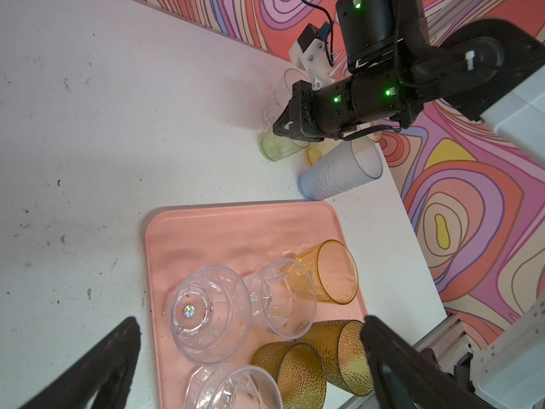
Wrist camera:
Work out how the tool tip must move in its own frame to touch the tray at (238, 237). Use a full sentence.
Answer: The TCP reaches the tray at (238, 237) after a tool-frame translation of 1.8 cm to the left, 12.5 cm down and 23.7 cm forward.
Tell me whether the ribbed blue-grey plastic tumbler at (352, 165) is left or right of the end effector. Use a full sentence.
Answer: In this image, the ribbed blue-grey plastic tumbler at (352, 165) sits on the gripper's right.
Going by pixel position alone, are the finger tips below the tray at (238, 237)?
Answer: Yes.
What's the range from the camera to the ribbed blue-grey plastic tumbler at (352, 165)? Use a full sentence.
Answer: The ribbed blue-grey plastic tumbler at (352, 165) appears at a camera distance of 36.8 cm.
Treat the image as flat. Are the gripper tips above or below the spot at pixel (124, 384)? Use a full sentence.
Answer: In the image, the gripper tips are above the spot at pixel (124, 384).
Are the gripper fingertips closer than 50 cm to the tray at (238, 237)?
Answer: yes
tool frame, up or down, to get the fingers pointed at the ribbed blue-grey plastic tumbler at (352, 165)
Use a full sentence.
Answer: For pointing at the ribbed blue-grey plastic tumbler at (352, 165), the required vertical shift in the tool frame is down.
